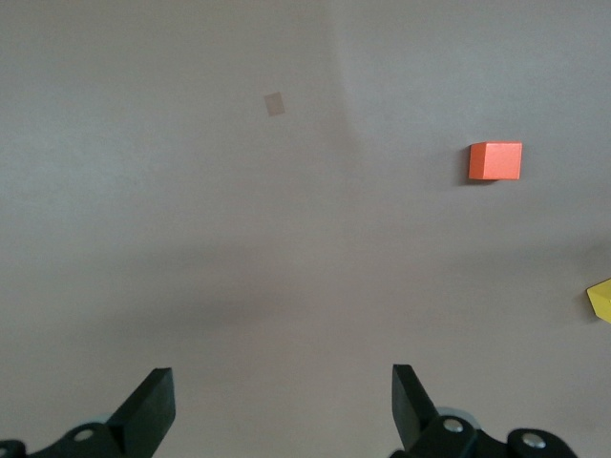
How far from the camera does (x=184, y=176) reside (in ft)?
1.78

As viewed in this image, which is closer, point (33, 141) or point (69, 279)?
point (33, 141)

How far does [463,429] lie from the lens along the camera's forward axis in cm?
10.2

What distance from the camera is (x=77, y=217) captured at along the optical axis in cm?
55.3

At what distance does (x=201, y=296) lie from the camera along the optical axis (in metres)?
0.57

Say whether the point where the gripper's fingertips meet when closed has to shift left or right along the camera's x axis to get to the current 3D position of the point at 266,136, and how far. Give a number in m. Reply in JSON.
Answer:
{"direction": "left", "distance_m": 0.049}

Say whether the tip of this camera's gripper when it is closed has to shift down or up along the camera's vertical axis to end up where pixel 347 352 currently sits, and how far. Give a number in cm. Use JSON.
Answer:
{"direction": "down", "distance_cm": 12.6}

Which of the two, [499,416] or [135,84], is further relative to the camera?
[499,416]

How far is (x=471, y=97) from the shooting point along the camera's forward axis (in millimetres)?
517

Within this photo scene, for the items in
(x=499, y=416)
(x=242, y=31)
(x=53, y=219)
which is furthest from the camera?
(x=499, y=416)

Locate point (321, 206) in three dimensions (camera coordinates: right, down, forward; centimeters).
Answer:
(1.9, -3.9, 54.6)

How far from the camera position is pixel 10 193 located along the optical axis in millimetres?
549

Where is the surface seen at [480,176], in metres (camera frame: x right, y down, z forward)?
(0.233, -0.077, 0.498)

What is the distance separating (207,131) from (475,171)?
1.254 ft

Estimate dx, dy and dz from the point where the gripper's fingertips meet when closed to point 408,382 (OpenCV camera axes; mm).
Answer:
(46, -9, -32)

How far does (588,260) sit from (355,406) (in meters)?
0.42

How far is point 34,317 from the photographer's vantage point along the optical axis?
0.58m

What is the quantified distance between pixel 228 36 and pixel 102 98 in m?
0.20

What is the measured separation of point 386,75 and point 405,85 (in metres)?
0.03

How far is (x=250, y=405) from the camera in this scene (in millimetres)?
602

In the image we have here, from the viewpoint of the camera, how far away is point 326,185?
21.29 inches

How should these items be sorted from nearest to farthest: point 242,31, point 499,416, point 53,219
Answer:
point 242,31, point 53,219, point 499,416

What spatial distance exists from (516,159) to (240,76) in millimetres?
392

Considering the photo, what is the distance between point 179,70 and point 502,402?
2.334 ft

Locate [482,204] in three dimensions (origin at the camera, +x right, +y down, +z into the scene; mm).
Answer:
(256, -42, 542)

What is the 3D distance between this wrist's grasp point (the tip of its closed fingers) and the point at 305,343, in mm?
433

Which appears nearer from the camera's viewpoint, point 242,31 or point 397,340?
point 242,31
